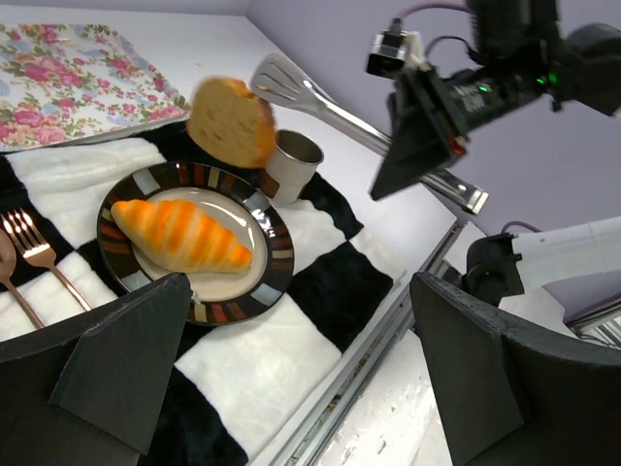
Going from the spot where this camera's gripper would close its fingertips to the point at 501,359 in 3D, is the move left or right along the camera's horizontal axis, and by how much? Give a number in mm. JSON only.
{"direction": "right", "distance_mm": 46}

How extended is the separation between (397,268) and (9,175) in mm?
493

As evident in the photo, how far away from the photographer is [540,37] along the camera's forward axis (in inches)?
13.28

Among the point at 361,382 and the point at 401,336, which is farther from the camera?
the point at 401,336

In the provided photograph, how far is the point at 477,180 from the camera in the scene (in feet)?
2.596

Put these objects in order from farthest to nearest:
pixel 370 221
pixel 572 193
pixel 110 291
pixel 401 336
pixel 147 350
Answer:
1. pixel 572 193
2. pixel 370 221
3. pixel 401 336
4. pixel 110 291
5. pixel 147 350

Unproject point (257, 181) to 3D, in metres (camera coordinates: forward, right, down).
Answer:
(0.556, -0.081, -0.084)

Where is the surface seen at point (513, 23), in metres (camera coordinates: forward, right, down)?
(0.330, 0.177, -0.189)

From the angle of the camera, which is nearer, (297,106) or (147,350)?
(147,350)

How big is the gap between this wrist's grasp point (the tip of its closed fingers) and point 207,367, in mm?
257

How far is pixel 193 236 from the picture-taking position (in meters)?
0.387

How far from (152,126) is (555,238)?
21.98 inches

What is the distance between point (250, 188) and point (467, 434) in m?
0.448

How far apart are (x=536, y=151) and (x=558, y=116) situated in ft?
0.232

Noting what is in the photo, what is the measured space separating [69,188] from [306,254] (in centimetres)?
28.7

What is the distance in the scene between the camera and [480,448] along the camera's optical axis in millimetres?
91

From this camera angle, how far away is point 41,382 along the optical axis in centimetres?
7.0

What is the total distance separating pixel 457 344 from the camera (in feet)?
0.344

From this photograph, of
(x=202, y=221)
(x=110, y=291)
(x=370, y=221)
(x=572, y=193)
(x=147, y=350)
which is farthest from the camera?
(x=572, y=193)

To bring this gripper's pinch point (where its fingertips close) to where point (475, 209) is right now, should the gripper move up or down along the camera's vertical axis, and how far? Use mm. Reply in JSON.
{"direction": "up", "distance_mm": 46}

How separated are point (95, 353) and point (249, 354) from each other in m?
0.319

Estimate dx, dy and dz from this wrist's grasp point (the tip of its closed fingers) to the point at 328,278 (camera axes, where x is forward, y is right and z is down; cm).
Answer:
(36.3, 2.6, 3.7)

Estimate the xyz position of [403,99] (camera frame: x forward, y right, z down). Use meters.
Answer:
(0.365, 0.087, -0.134)

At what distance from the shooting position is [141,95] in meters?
0.561

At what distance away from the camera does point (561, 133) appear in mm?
679

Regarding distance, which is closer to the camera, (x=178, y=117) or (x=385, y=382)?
(x=385, y=382)

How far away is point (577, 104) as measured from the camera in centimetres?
65.2
